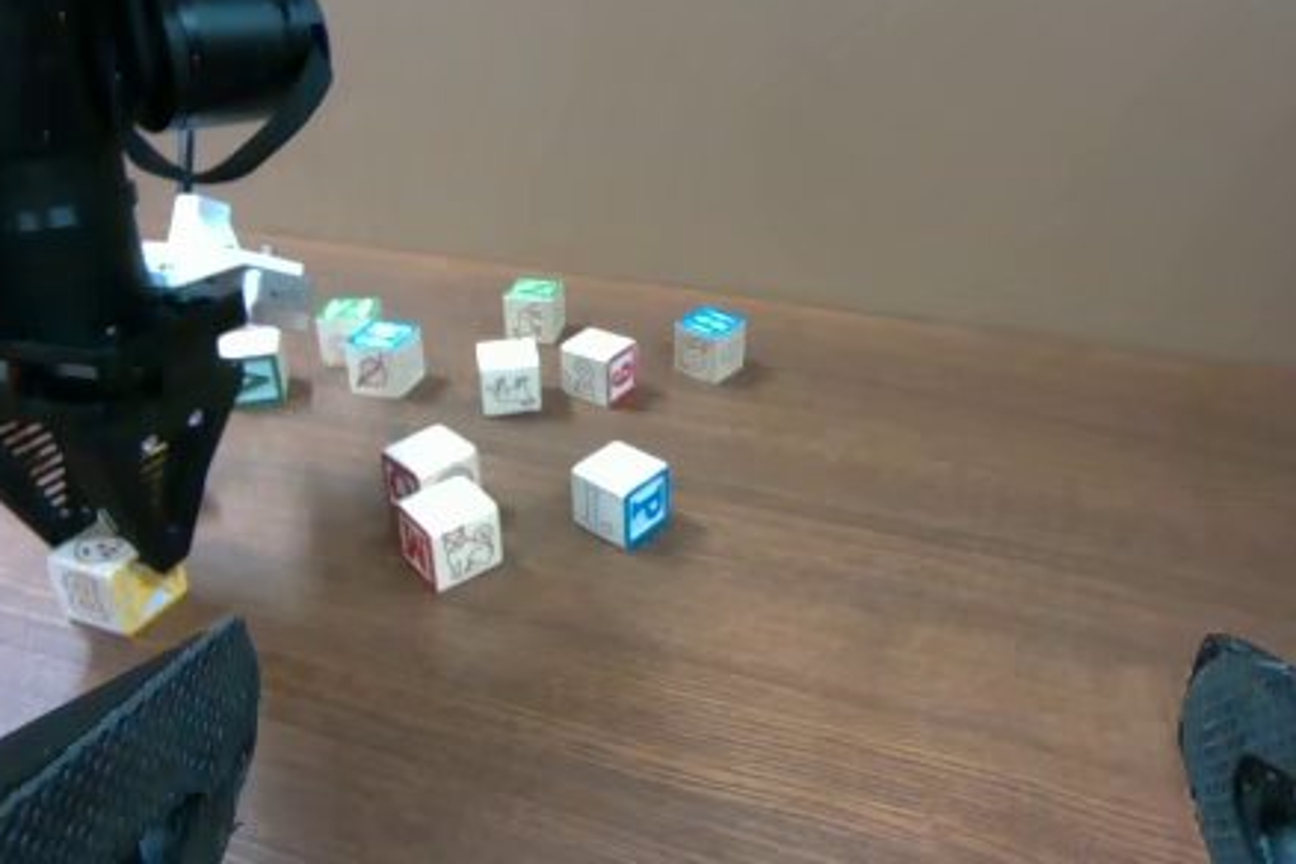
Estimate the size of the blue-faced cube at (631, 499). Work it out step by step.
True size ~ 4.5 cm
Edges: (573, 470), (668, 518)
Apparent size = sqrt((668 - 573)**2 + (518 - 470)**2) = 106 px
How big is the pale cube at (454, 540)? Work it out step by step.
True size ~ 3.9 cm
Edges: (429, 485), (470, 574)
Apparent size = sqrt((470 - 429)**2 + (574 - 485)**2) = 98 px
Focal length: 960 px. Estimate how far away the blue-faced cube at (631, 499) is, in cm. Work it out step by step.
Distance = focal length * true size / apparent size = 960 * 4.5 / 106 = 40.8 cm
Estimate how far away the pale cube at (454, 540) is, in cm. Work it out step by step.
Distance = focal length * true size / apparent size = 960 * 3.9 / 98 = 38.2 cm
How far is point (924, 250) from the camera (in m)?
0.612
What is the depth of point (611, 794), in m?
0.295
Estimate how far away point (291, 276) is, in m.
0.392
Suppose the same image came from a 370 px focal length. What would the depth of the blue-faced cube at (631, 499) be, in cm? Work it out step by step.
Distance = focal length * true size / apparent size = 370 * 4.5 / 106 = 15.7 cm
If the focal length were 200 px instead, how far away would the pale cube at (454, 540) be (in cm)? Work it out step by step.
Distance = focal length * true size / apparent size = 200 * 3.9 / 98 = 8.0 cm
